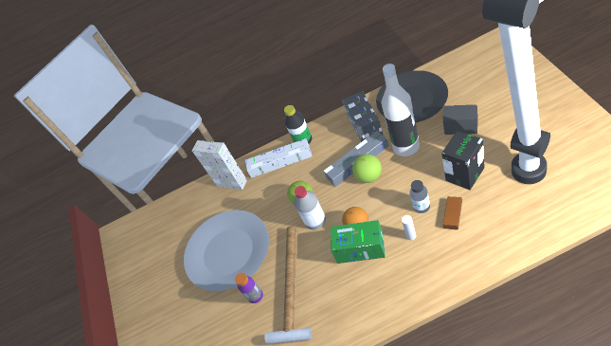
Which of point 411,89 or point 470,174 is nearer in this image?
point 470,174

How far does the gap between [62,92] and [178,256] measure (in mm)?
1087

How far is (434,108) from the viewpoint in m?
1.622

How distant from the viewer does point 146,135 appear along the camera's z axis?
240.0cm

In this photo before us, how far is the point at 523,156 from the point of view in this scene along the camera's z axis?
4.438ft

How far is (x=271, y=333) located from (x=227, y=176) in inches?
19.35

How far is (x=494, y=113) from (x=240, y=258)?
81.2cm

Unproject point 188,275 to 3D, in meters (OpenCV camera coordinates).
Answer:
(-0.317, 0.277, 1.511)

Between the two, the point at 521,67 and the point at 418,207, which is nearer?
the point at 521,67

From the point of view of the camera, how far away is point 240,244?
1543mm

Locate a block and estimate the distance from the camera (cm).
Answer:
(452, 212), 139.3 cm

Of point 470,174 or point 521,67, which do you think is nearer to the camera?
point 521,67

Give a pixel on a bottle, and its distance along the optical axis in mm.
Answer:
(248,288), 1367 mm

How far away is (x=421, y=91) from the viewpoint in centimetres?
168.8

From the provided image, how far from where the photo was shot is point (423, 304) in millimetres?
1294

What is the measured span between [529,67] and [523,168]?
406 mm

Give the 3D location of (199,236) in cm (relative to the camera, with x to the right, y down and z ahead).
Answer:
(-30.0, 18.0, 158.6)

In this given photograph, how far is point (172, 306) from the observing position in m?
1.489

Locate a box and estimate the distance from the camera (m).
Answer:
[350, 157], 1.571 m

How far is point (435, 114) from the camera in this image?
1594 mm
